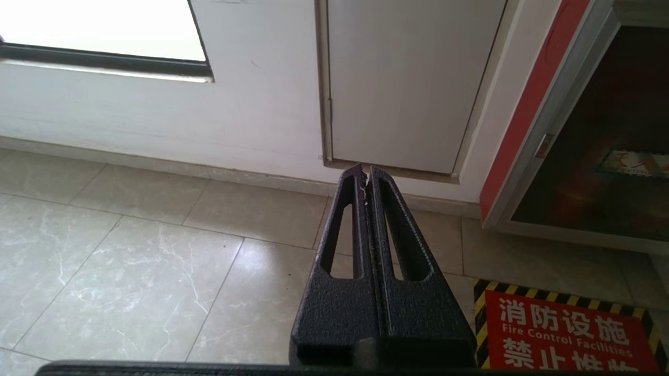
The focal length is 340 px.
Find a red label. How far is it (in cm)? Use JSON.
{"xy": [546, 335], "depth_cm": 112.8}
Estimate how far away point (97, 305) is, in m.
1.225
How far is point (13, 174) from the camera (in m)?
1.669
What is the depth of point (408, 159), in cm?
136.0
